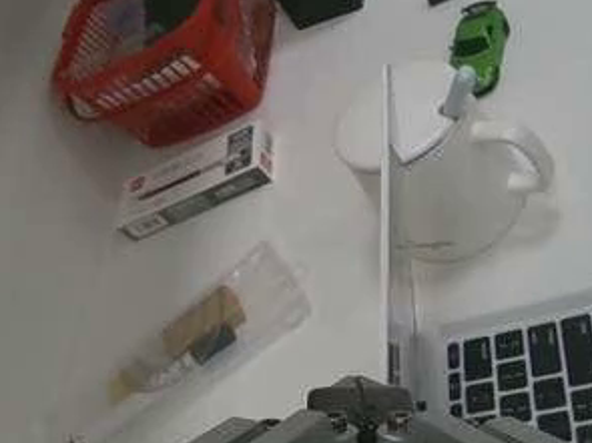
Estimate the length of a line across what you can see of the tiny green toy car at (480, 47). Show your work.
Actual size ≈ 3.9 cm
Edges: (453, 42), (504, 53)
Apparent size = √((504 − 453)² + (53 − 42)²) = 52 px
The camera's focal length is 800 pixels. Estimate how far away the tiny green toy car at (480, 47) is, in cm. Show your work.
Depth = focal length × actual size / apparent size = 800 × 3.9 / 52 = 60.0 cm
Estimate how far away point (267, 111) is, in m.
0.712
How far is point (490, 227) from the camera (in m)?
0.480
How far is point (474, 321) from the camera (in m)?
0.456
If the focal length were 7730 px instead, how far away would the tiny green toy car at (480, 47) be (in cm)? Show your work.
Depth = focal length × actual size / apparent size = 7730 × 3.9 / 52 = 579.8 cm
